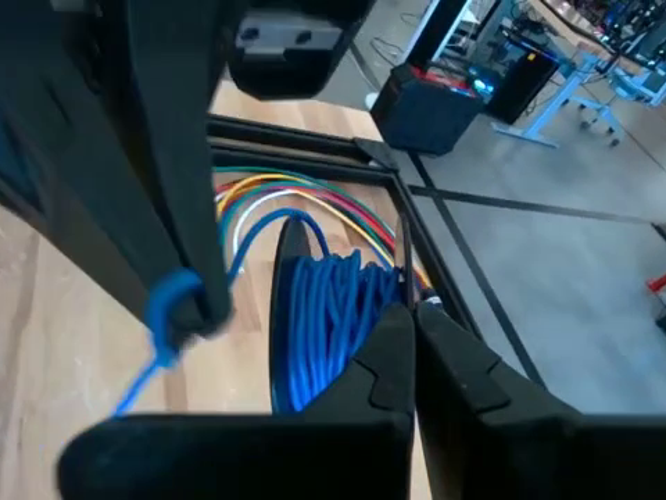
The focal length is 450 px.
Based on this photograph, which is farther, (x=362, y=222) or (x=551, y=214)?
(x=551, y=214)

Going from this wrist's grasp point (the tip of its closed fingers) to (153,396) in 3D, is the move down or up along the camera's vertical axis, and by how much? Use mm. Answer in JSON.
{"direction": "down", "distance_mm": 94}

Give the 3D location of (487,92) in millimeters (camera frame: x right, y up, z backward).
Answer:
(1082, 1099, -3004)

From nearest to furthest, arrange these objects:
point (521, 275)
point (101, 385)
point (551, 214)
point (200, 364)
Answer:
point (101, 385) → point (200, 364) → point (521, 275) → point (551, 214)

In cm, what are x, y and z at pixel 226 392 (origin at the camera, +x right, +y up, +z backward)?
(-8.5, -11.6, -37.2)

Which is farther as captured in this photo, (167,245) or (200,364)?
(200,364)

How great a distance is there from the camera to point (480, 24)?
3.532 m

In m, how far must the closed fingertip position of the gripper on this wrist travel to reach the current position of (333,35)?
0.112

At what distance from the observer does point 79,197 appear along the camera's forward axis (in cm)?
8.3

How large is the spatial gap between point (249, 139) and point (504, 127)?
298.1 cm

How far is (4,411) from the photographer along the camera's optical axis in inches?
12.25

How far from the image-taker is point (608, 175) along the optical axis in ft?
11.030

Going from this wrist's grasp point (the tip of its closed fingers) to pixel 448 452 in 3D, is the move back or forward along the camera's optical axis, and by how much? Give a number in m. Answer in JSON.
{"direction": "back", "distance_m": 0.038}

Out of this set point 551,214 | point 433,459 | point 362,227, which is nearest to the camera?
point 433,459

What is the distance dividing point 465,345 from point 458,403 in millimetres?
15

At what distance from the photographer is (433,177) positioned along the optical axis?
7.628 ft

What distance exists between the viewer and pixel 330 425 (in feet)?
0.112

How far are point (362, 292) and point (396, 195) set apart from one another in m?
0.511

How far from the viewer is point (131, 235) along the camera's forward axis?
85 mm

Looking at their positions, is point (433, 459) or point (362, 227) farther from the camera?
point (362, 227)

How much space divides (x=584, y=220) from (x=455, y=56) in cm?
154.7

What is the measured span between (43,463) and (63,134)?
30.2cm

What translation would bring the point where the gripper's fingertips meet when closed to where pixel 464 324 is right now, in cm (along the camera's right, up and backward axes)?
(13.2, -6.8, -39.5)

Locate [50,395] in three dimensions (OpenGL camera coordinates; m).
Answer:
(-0.196, -0.101, -0.327)

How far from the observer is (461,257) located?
197.4 cm

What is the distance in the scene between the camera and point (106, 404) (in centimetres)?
33.5

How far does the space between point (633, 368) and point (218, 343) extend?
2204mm
